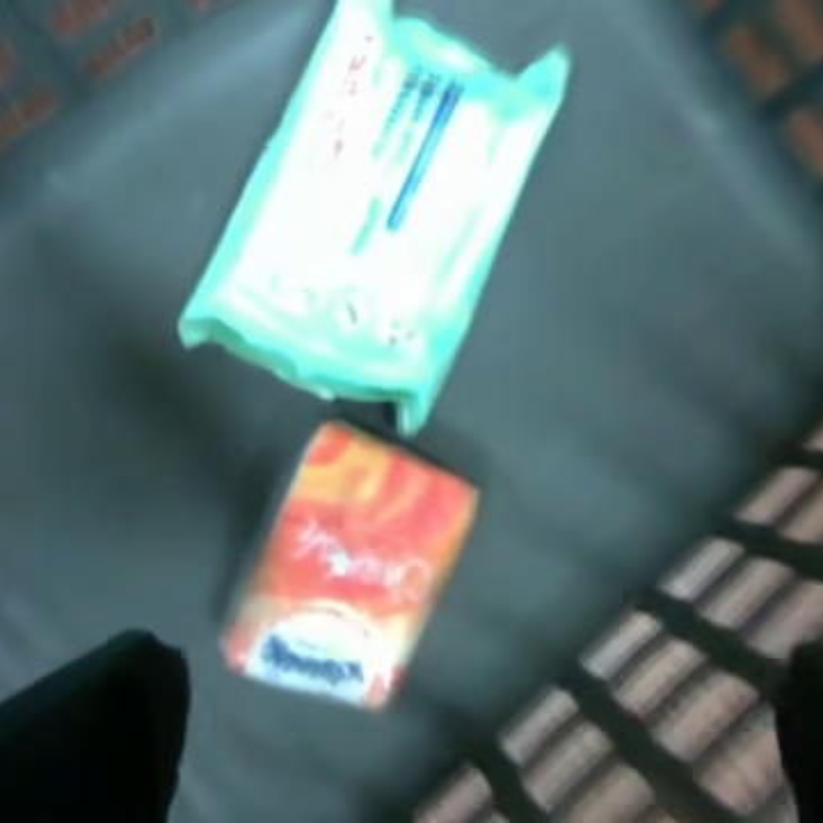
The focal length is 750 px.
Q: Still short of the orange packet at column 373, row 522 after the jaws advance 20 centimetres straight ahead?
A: no
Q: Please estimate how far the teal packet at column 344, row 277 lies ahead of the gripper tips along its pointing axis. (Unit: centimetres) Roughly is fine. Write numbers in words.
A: sixteen centimetres
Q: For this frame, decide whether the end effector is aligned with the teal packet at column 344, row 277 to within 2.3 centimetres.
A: no
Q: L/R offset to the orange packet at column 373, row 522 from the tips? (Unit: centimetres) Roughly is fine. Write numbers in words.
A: left: three centimetres
